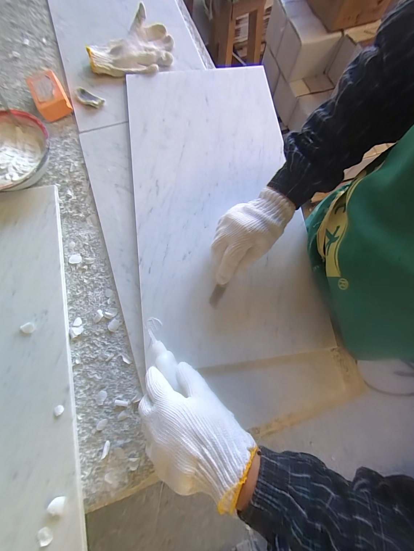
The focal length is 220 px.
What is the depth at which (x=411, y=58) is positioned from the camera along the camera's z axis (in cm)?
20.8

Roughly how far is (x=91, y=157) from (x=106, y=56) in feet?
0.771

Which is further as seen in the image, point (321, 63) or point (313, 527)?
point (321, 63)

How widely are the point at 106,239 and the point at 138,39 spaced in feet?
1.507

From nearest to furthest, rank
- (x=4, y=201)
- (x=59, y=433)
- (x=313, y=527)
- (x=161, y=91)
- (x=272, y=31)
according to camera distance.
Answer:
(x=313, y=527), (x=59, y=433), (x=4, y=201), (x=161, y=91), (x=272, y=31)

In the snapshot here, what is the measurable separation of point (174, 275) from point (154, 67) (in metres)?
0.455

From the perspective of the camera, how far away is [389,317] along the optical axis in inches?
7.65

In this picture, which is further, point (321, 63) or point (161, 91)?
point (321, 63)

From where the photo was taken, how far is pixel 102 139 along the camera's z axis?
436 millimetres

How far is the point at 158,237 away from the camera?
0.382 m

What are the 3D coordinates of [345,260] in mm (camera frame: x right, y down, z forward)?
(156, -17, 246)

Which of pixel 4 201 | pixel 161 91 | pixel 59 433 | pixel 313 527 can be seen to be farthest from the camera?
pixel 161 91

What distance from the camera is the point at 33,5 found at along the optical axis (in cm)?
51.8

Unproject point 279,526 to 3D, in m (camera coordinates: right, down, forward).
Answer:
(0.059, 0.206, 0.179)

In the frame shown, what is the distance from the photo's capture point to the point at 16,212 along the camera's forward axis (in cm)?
38.7

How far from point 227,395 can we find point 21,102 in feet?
2.324

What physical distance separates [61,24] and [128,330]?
2.326ft

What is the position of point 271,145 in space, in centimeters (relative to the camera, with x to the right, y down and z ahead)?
(12.8, -25.9, 43.3)

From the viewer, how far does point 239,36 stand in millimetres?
1416

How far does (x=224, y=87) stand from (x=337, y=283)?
0.468 m

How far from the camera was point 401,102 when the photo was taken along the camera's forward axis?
0.234 metres

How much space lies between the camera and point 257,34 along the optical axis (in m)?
1.131

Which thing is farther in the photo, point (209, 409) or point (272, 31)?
point (272, 31)
